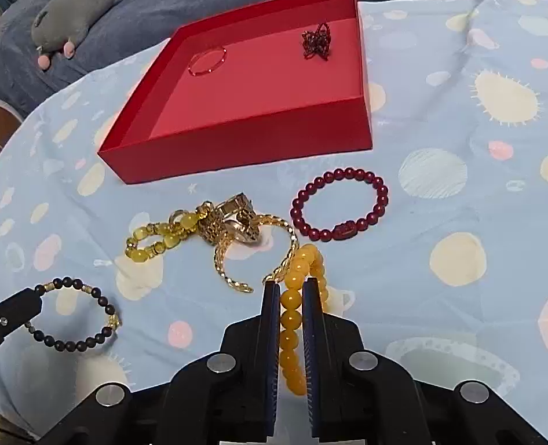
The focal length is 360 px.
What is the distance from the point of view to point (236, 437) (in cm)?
6.5

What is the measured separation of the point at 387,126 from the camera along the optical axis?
0.865ft

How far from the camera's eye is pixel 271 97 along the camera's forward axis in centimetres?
33.5

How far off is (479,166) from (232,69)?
11.70 inches

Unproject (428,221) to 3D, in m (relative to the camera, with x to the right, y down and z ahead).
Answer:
(0.095, 0.000, 0.208)

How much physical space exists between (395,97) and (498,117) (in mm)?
90

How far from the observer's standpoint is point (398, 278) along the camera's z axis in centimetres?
19.6

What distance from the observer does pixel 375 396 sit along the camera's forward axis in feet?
0.211

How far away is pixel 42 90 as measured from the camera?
1.023 meters

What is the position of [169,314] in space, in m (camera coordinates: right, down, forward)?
(-0.072, 0.064, 0.236)

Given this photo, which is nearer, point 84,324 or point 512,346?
point 512,346

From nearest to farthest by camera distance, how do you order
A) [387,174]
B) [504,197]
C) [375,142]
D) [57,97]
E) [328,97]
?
[504,197] < [387,174] < [375,142] < [328,97] < [57,97]

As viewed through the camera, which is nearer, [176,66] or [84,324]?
[84,324]

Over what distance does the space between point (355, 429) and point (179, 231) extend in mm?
220

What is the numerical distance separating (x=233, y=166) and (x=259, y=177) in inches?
1.10

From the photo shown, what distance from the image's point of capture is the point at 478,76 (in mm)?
248

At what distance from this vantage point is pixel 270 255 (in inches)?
9.27

